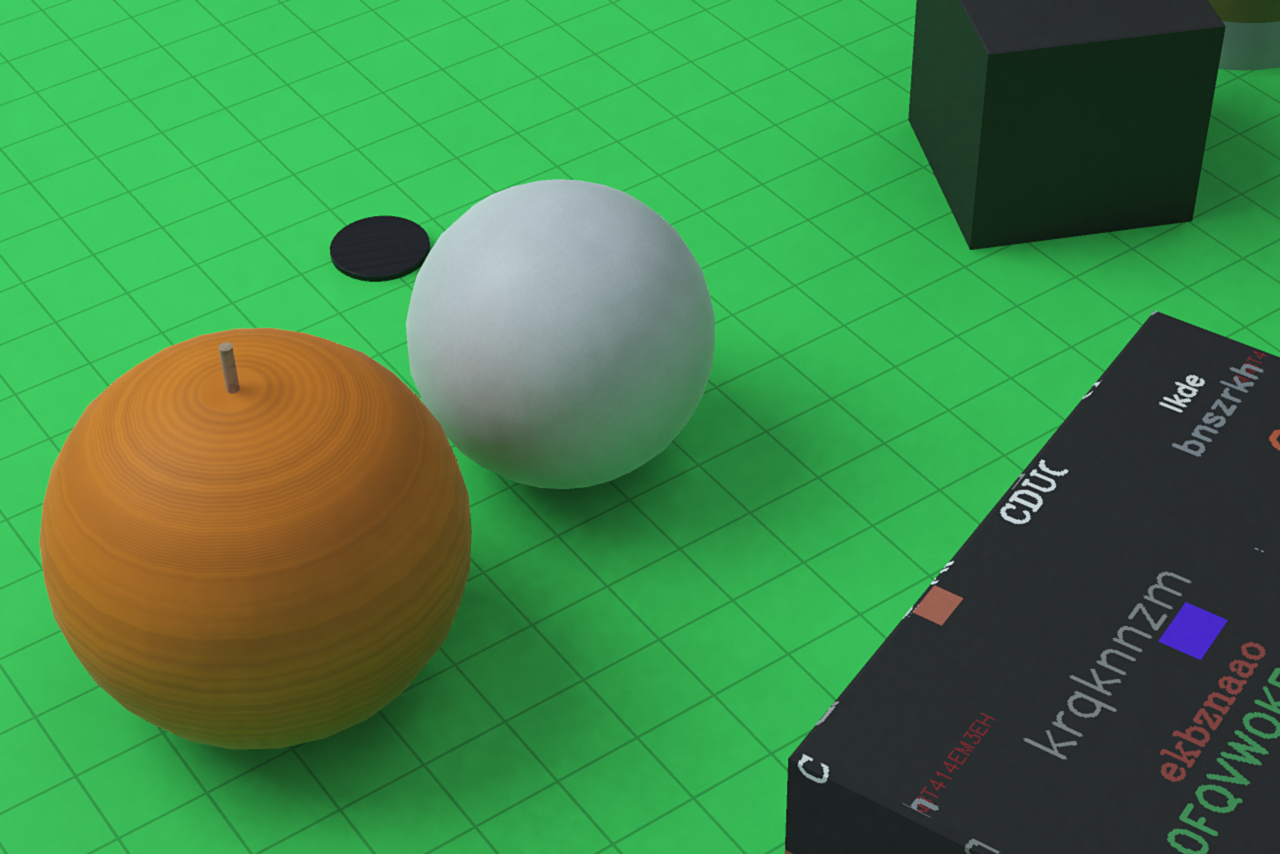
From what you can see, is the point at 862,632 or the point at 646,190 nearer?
the point at 862,632

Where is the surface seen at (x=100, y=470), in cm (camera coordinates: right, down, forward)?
(-9.8, 0.8, 43.0)

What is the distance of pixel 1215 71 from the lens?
561 millimetres

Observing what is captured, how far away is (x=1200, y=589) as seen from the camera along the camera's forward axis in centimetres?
26.6

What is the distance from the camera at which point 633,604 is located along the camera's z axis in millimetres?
497

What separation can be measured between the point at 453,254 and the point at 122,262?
13.2 cm

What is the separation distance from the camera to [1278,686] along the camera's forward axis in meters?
0.255

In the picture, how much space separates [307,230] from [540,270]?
0.134 metres

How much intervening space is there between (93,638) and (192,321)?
0.152 meters

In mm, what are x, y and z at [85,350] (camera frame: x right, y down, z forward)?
(-132, -18, 562)

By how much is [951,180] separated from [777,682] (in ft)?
0.550

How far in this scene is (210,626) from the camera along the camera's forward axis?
42.1 centimetres

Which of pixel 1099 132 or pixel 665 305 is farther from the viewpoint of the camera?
pixel 1099 132

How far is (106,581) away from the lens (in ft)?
1.395

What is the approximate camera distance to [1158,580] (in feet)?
0.875

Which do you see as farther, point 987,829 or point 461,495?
point 461,495

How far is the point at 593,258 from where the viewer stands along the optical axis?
0.482 m

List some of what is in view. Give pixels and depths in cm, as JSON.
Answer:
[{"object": "cube", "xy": [1064, 112], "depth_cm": 56.1}]
